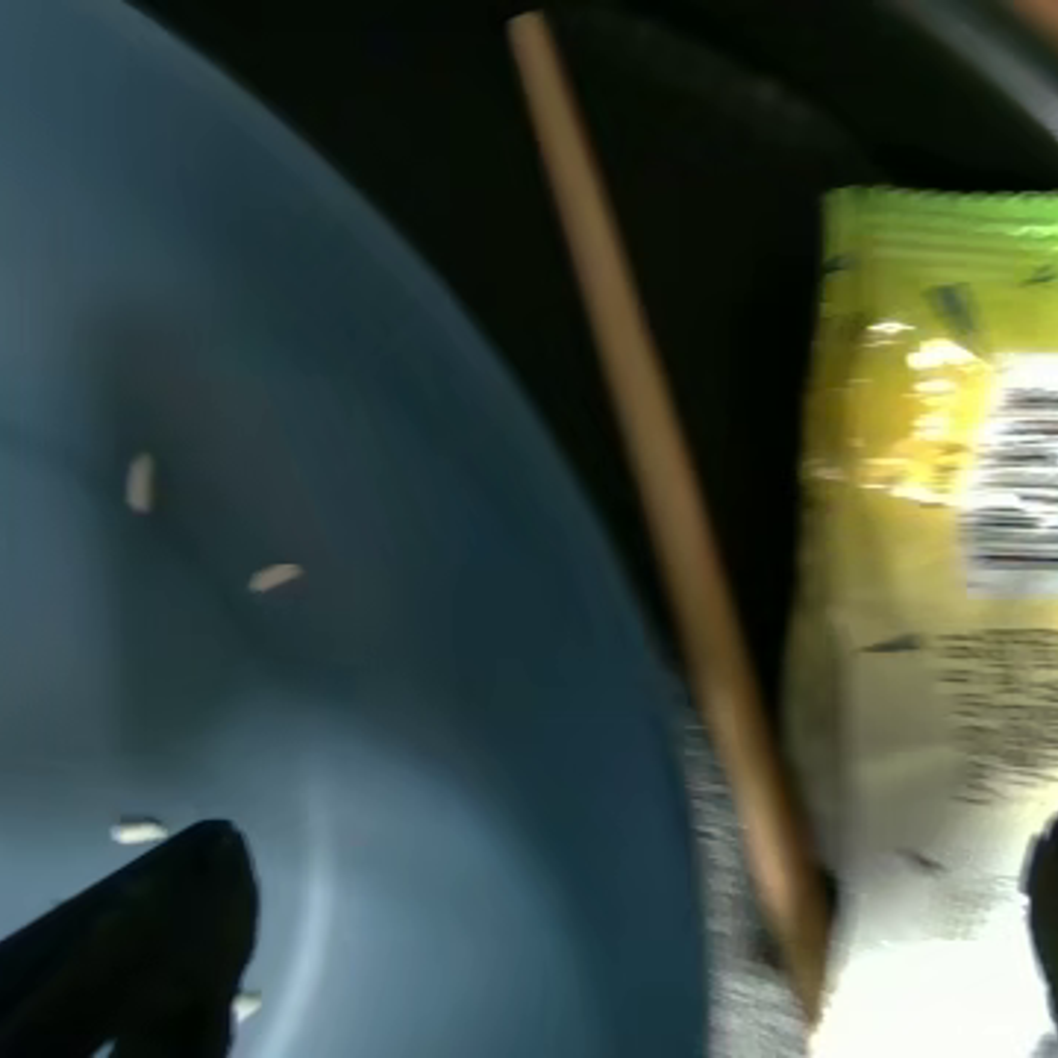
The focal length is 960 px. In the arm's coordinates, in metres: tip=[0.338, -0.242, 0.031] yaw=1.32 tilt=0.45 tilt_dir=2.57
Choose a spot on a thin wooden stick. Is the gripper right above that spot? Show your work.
Thin wooden stick: pixel (727, 689)
Where the gripper would land: (598, 771)
Offset right in the image: about 0.015 m
Offset up in the image: about 0.013 m
Image right, in the arm's axes = (cos(yaw), sin(yaw)) = (cos(1.32), sin(1.32)) = (0.248, 0.969)
Image up, in the arm's axes = (-sin(yaw), cos(yaw)) = (-0.969, 0.248)
Move = offset right * image right + offset up * image up = 0.015 * (0.248, 0.969) + 0.013 * (-0.969, 0.248) = (-0.009, 0.018) m
New position = tip + move = (0.338, -0.242) + (-0.009, 0.018) = (0.329, -0.224) m
Distance to move = sqrt((-0.009)^2 + 0.018^2) = 0.02012 m
Lined up (within 0.02 m)? 0.02012 >= 0.02, so no
